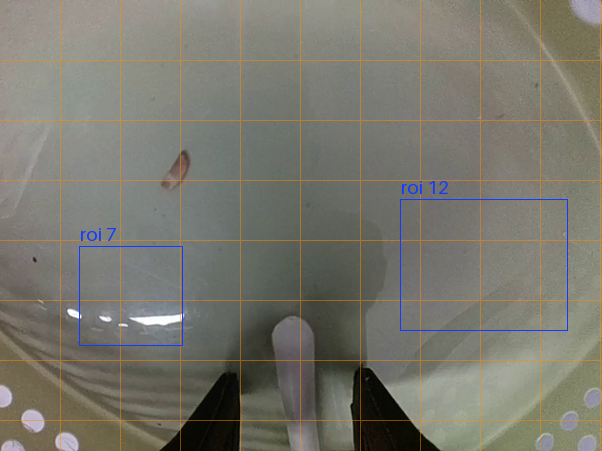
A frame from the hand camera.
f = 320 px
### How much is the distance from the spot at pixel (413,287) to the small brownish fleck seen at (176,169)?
Around 2.6 in.

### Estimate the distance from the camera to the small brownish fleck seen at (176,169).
Around 2.7 in.

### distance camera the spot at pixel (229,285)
Around 3.1 in.

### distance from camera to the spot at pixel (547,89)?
Around 2.5 in.

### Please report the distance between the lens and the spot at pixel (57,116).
Around 2.5 in.

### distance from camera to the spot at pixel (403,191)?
Around 2.8 in.

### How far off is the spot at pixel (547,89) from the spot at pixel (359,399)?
Around 4.0 in.

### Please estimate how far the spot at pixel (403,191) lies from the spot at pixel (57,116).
Around 3.4 in.

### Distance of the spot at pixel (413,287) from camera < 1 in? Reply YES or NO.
NO.

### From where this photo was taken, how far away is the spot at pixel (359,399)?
Around 3.3 in.

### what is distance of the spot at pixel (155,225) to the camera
Around 2.9 in.

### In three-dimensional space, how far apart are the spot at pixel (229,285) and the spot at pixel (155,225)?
Around 0.9 in.

